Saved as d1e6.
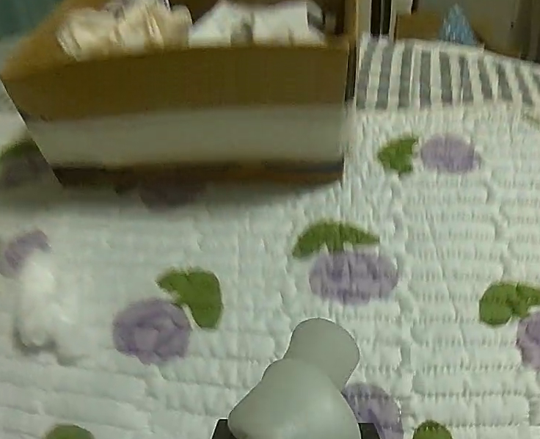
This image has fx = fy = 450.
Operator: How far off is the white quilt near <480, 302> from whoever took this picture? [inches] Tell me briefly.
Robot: Close to 8.6 inches.
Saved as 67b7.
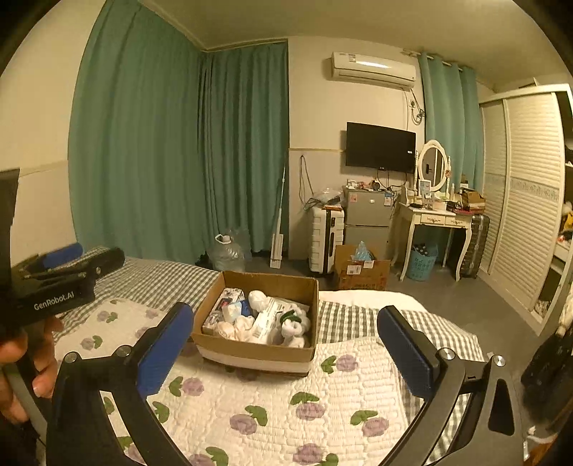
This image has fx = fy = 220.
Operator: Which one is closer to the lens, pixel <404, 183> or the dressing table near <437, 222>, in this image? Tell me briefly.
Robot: The closer one is the dressing table near <437, 222>.
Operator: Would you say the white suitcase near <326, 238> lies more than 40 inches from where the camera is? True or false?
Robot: True.
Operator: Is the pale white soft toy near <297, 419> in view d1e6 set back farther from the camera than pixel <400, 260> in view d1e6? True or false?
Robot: False.
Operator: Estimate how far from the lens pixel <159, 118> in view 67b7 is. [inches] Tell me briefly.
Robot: Pixel <159, 118> in view 67b7 sits about 52.0 inches away.
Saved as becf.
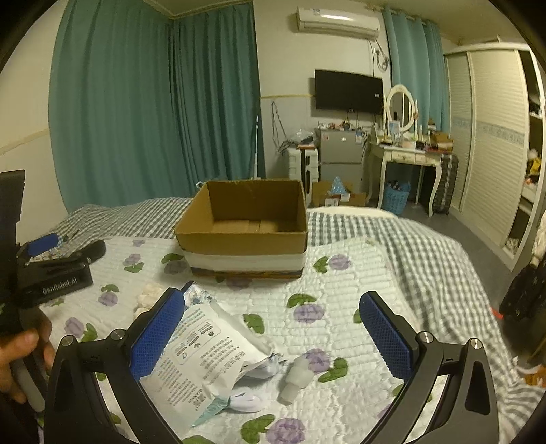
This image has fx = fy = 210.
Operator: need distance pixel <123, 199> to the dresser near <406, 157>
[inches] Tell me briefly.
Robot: It comes to 94.5 inches.
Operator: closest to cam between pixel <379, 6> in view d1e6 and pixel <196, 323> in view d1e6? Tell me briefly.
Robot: Pixel <196, 323> in view d1e6.
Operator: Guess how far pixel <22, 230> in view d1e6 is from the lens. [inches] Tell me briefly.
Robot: It's roughly 11.4 inches from the lens.
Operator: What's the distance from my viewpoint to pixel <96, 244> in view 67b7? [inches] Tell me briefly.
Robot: Pixel <96, 244> in view 67b7 sits about 36.4 inches away.
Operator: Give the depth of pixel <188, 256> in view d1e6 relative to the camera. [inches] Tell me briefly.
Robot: Somewhere near 10.3 inches.
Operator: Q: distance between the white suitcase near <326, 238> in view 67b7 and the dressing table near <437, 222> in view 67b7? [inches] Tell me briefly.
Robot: I'd say 41.2 inches.
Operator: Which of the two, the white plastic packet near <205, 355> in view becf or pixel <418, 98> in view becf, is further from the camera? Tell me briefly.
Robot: The more distant is pixel <418, 98> in view becf.
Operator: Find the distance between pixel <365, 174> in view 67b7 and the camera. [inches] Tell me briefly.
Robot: Maybe 78.8 inches.
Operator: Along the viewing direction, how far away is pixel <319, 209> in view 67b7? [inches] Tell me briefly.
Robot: Roughly 69.5 inches.
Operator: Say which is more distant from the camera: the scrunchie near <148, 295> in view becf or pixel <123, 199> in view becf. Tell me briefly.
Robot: That would be pixel <123, 199> in view becf.
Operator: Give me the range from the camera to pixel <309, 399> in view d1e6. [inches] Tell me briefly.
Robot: Roughly 3.8 inches from the viewpoint.
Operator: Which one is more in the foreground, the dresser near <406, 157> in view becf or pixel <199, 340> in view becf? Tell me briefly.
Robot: Pixel <199, 340> in view becf is nearer the lens.
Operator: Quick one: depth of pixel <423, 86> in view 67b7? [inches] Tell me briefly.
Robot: It's roughly 62.9 inches from the lens.
